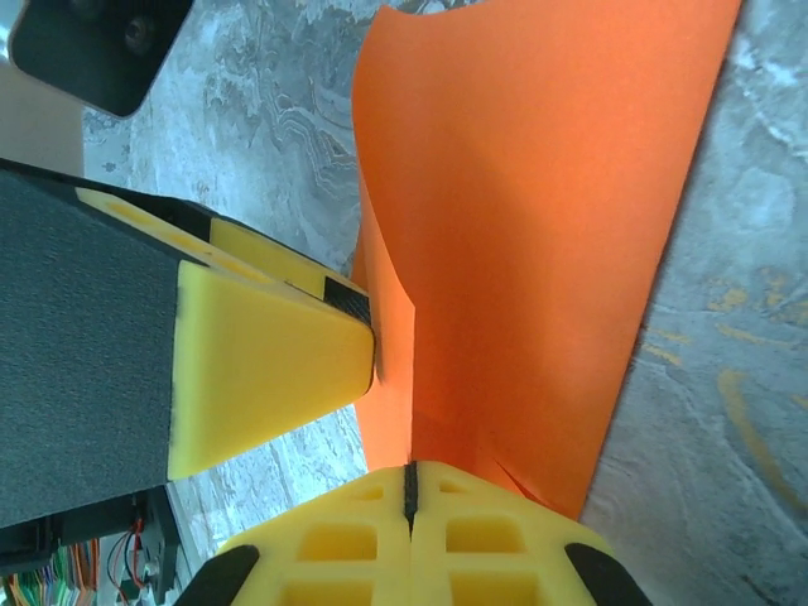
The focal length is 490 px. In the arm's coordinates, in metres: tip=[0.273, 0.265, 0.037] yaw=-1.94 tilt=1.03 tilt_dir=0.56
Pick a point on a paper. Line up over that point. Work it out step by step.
Paper: at (530, 227)
Spot straight below the gripper: (496, 470)
Offset right in the picture ~ 0.014 m
Offset up in the picture ~ 0.049 m
Picture right, in the arm's axes = (cos(yaw), sin(yaw)) = (cos(-1.94), sin(-1.94)) = (-0.361, -0.933)
Picture up, in the arm's axes = (-sin(yaw), cos(yaw)) = (0.933, -0.361)
Move = offset right * picture right + offset up * picture up = 0.014 * (-0.361, -0.933) + 0.049 * (0.933, -0.361) = (0.041, -0.031) m
Goal = tip + move = (0.273, 0.265) + (0.041, -0.031) = (0.314, 0.234) m
Length of the move = sqrt(0.041**2 + (-0.031)**2) = 0.051 m
Already lined up (within 0.02 m)? 0.051 >= 0.02, so no
